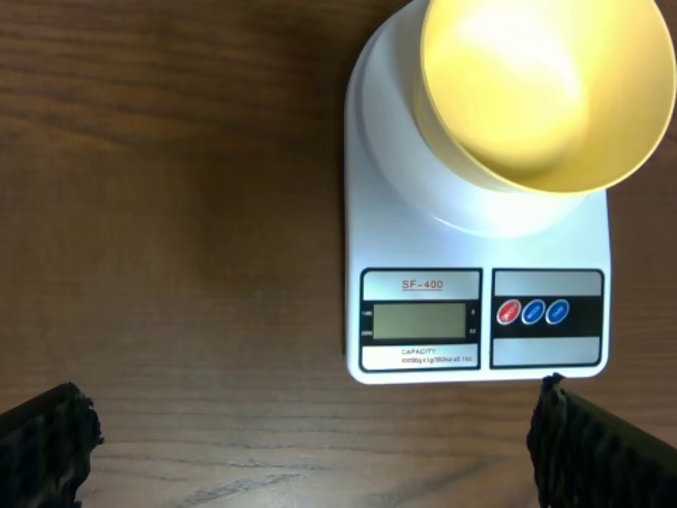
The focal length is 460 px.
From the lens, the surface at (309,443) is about 24.8 cm away.
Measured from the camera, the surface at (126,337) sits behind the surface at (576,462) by 15.2 cm.
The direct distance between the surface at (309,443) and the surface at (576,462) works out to 18.6 cm.
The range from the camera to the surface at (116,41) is 25.3 cm.
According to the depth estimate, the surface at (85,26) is 25.0 cm from the camera.
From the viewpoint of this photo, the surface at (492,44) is 24.2 cm away.
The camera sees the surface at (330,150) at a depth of 26.8 cm.
